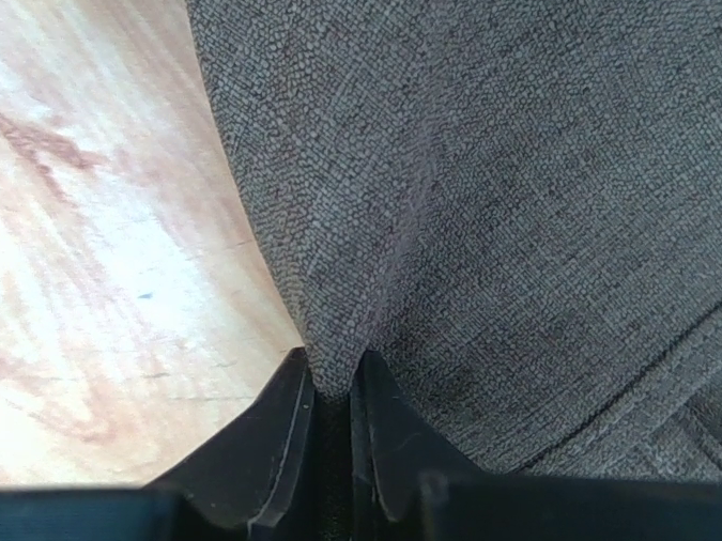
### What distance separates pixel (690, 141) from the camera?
0.145 metres.

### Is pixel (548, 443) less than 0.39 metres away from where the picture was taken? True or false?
True.

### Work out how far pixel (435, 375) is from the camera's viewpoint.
0.152 metres.

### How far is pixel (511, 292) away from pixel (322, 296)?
0.043 metres.

